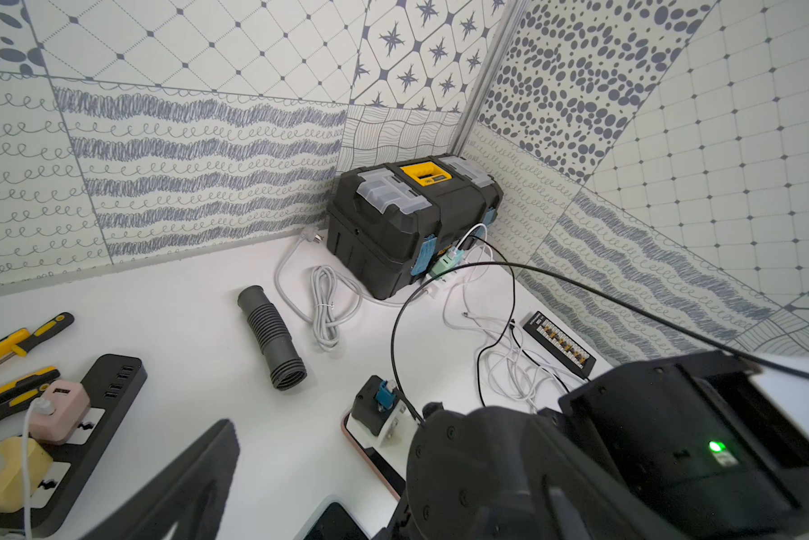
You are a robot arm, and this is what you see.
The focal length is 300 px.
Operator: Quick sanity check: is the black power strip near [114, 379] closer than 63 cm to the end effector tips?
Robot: Yes.
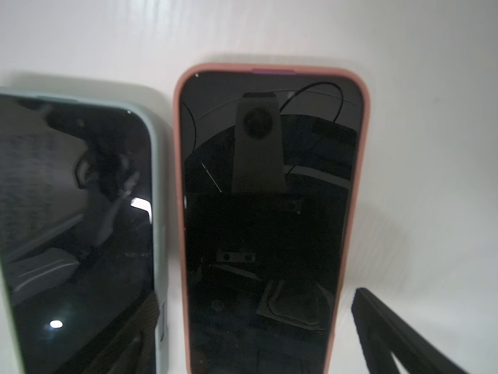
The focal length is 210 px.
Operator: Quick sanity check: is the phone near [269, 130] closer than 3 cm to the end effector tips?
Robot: No.
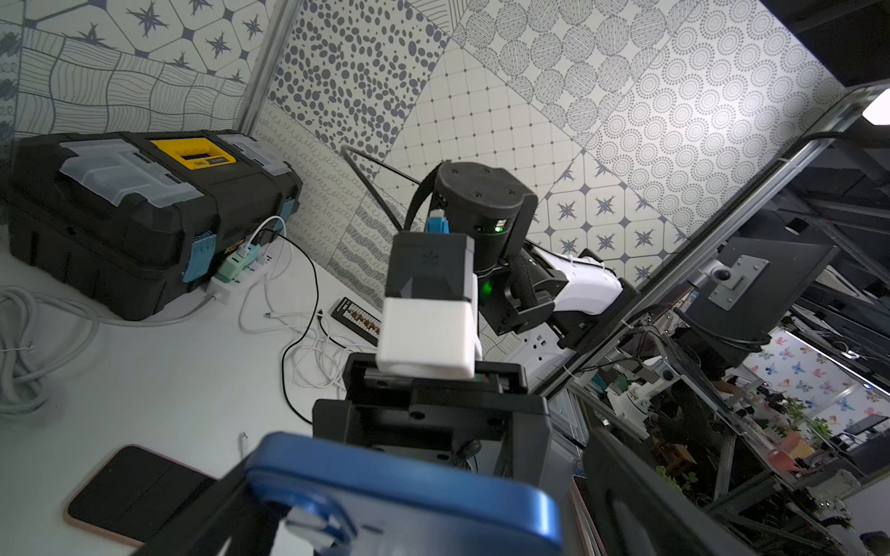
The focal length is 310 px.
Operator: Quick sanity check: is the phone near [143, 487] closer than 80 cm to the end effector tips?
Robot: Yes.
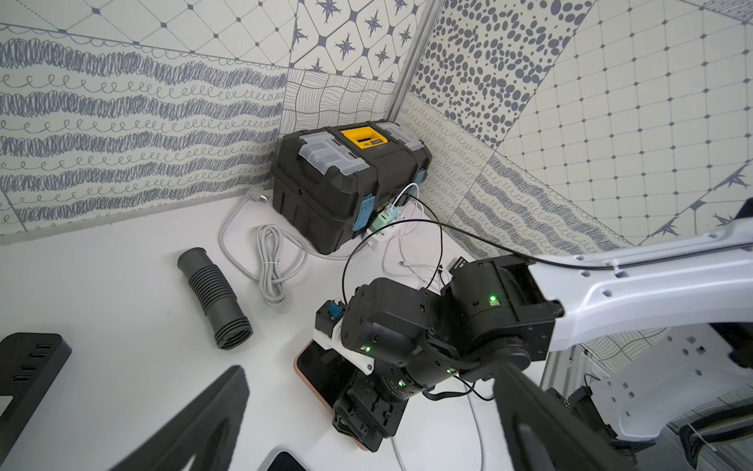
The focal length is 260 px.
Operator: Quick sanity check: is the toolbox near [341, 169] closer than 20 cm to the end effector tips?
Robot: No.
